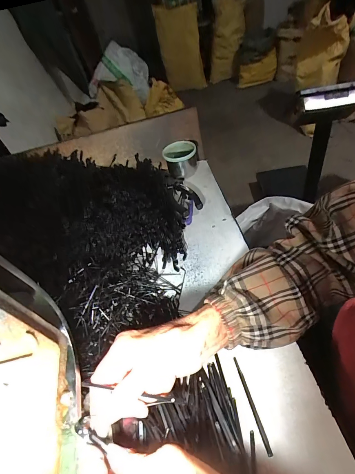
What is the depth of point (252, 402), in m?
0.283
